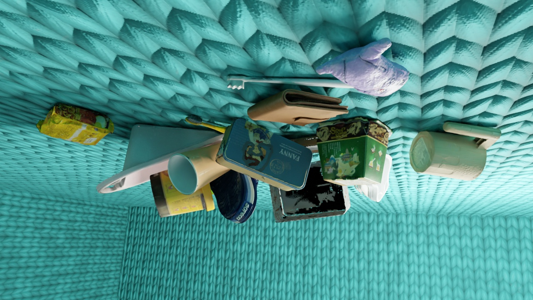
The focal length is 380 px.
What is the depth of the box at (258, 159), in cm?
72.1
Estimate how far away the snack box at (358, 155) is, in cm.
69.7
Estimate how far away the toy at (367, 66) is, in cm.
42.9
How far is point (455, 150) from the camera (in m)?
0.650
